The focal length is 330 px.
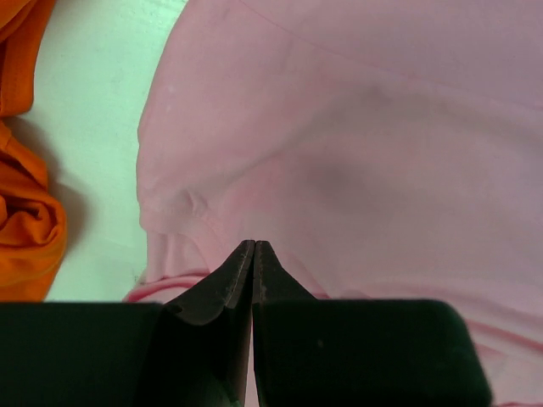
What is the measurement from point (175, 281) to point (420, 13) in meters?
0.22

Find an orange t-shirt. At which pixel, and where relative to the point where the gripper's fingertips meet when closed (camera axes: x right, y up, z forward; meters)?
[30, 220], offset (-0.133, 0.010, 0.041)

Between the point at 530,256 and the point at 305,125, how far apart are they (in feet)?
0.55

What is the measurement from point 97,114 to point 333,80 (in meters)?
0.14

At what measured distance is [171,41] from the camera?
17.8 cm

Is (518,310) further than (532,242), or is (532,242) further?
(518,310)

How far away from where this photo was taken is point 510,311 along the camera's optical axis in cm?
22.9

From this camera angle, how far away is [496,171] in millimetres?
193

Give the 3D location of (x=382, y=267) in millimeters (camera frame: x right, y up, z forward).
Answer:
(77, -40, 223)

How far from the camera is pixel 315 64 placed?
0.18m

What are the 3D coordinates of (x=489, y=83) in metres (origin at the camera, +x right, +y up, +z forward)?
(0.118, 0.067, 0.175)

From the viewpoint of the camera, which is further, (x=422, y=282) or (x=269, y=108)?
(x=422, y=282)

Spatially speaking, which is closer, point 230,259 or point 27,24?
point 230,259

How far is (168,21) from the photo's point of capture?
0.18 m

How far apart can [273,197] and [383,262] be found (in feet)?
0.28

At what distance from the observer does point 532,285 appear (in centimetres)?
21.9

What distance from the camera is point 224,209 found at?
21.6 centimetres

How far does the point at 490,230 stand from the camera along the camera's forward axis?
207mm
